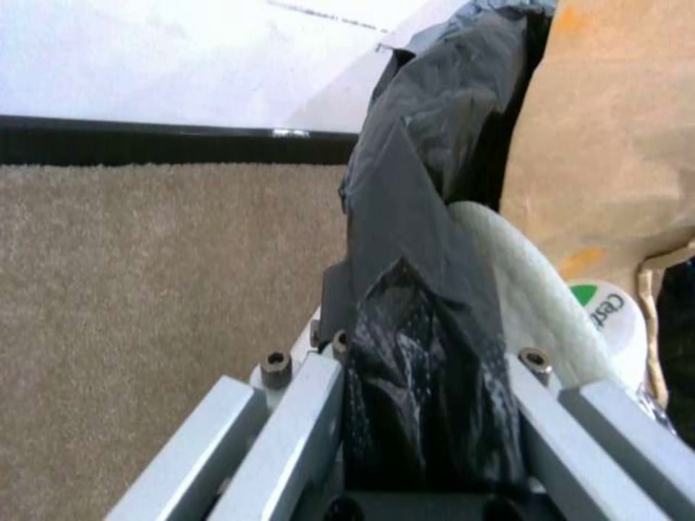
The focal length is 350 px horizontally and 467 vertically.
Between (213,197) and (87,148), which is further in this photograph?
(213,197)

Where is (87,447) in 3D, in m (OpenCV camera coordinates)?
(-0.248, 0.136, 0.334)

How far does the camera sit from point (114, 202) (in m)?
0.417

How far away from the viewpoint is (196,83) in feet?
1.328

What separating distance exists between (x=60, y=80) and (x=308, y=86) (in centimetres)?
26.7

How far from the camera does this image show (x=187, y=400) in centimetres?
38.4

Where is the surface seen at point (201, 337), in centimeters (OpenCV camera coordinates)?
(-17.0, 6.9, 41.2)

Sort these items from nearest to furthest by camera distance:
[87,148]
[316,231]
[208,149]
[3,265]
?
[3,265]
[87,148]
[208,149]
[316,231]

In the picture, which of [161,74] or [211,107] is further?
[211,107]

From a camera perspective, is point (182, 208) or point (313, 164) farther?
point (313, 164)

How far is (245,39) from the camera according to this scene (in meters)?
0.388

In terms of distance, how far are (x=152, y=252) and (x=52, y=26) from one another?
0.187 m

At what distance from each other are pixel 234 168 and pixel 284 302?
6.42 inches

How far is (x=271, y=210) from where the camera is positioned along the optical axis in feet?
1.670

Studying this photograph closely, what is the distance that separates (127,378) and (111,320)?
5.1 centimetres

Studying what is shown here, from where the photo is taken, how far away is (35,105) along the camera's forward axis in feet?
1.189

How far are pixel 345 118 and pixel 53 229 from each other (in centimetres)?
37.6

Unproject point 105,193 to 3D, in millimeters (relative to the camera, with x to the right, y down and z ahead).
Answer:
(-287, -58, 416)

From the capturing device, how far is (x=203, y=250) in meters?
0.446

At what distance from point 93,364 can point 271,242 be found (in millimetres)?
229

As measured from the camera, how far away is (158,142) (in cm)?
43.4

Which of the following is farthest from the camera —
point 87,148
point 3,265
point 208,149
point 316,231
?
point 316,231

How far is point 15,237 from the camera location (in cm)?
36.3
